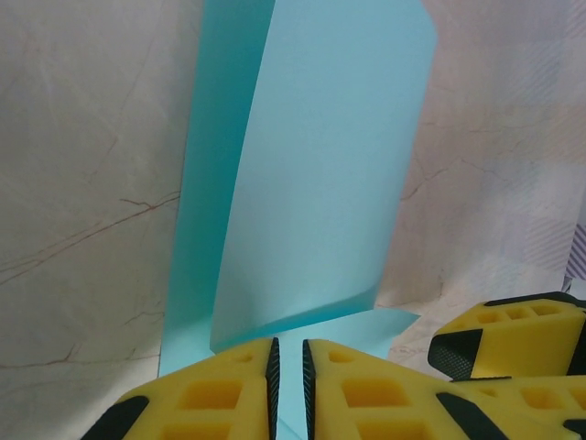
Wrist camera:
Operator: The point at (402, 229) vs the point at (158, 381): is the first one nearer the camera? True or false?
Robot: false
Operator: How far into the scene is the point at (520, 176), counting from the camera (centimeters)? Leave out the unit.
Robot: 27.7
Operator: Which one is more in the foreground, the point at (302, 69) or the point at (484, 29)?
Robot: point at (302, 69)
Operator: Estimate the camera's range to the point at (100, 157). Report lengths in centimeters. Leave out the unit.
Robot: 7.7
Operator: How far into the scene is the point at (320, 298), counting from the camera (centimeters)? Leave out the unit.
Robot: 13.9
Operator: Distance from the point at (520, 176) to the point at (320, 298) (centimeters)? Leave out the unit.
Robot: 22.8
